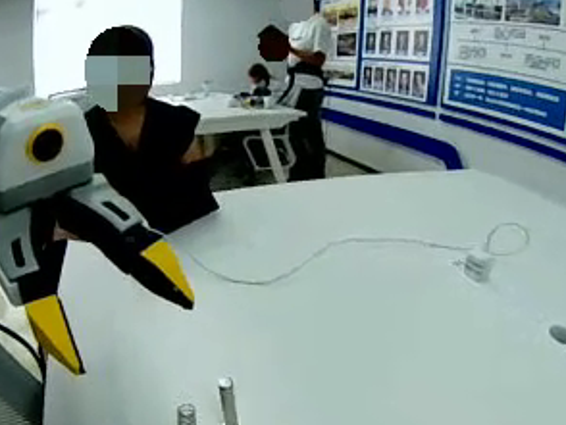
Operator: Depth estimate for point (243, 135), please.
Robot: Approximately 2.58 meters.
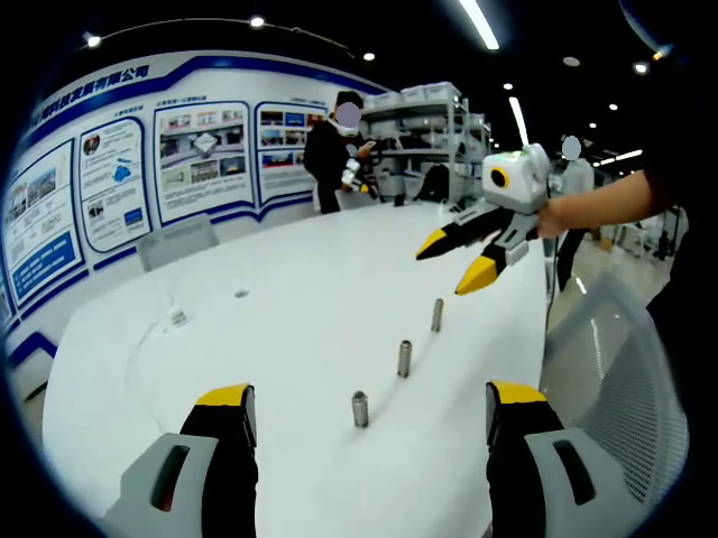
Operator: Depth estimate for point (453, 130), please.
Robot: Approximately 1.82 meters.
